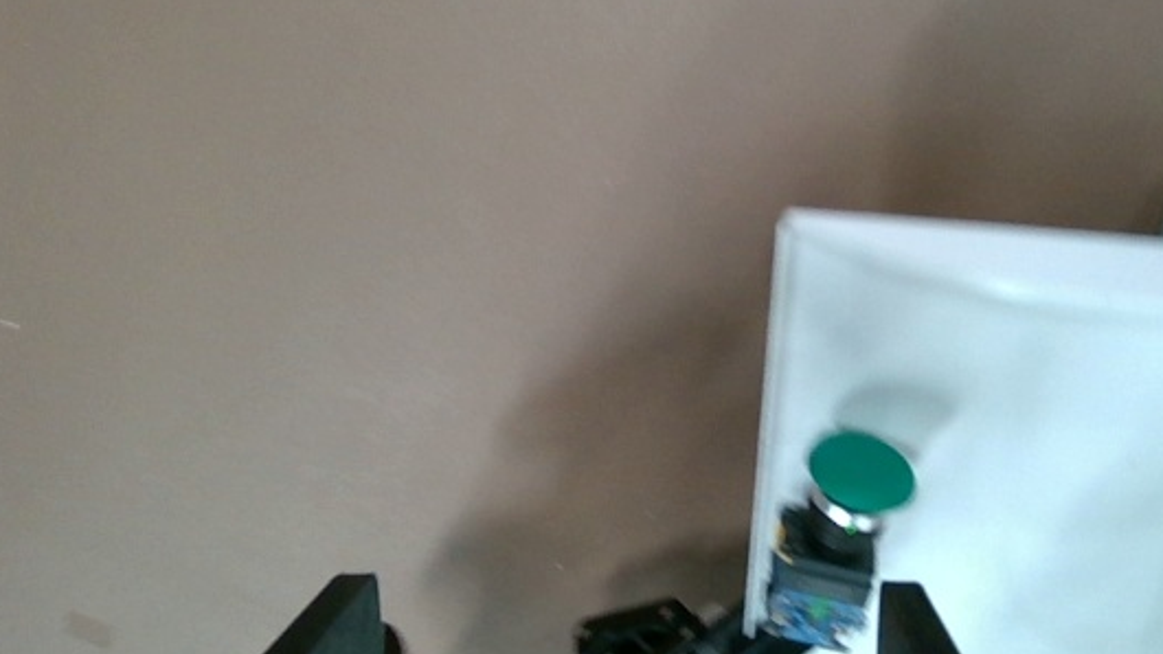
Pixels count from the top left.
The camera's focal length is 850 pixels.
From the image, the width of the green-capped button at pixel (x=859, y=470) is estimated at 3 centimeters.
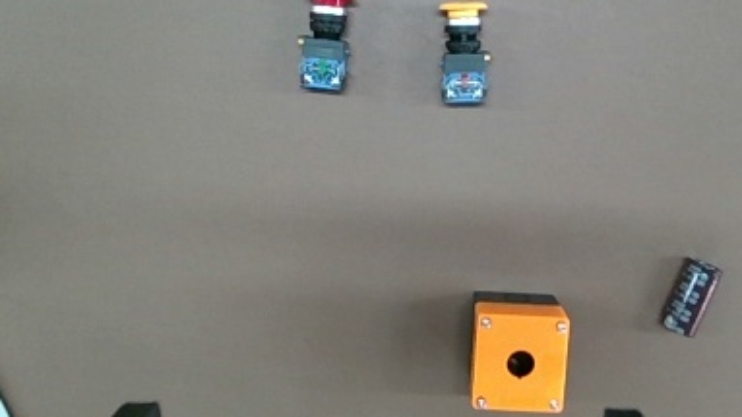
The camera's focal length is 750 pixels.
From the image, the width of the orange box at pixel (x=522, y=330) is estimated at 7 centimeters.
